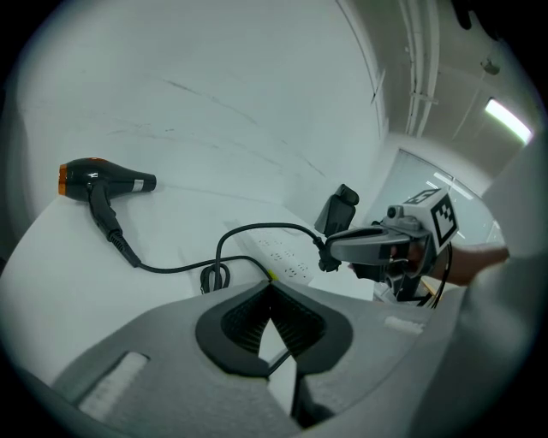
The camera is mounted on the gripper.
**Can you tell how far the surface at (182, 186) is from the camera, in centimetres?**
38.6 centimetres.

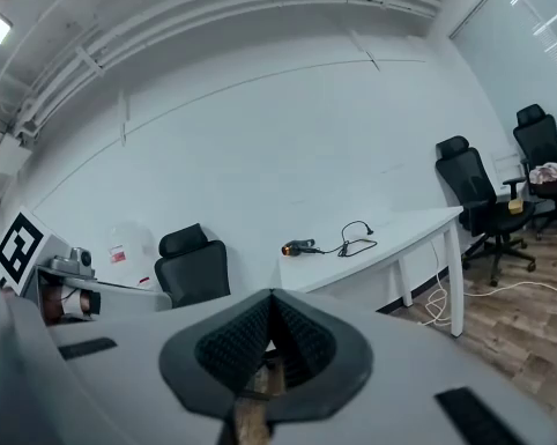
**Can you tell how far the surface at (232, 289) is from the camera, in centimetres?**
119.2 centimetres.

